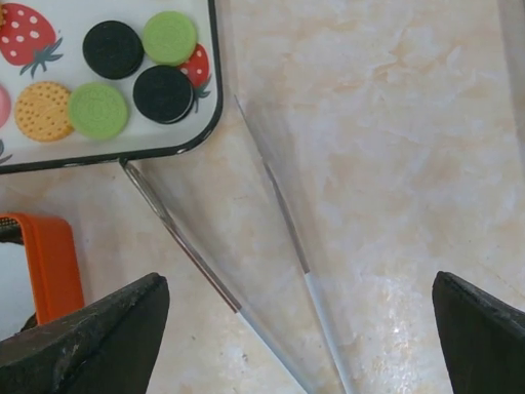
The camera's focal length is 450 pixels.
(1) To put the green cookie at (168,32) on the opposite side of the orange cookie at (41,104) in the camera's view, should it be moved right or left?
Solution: left
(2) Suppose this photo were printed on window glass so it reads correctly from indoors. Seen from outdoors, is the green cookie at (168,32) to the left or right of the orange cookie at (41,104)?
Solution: left
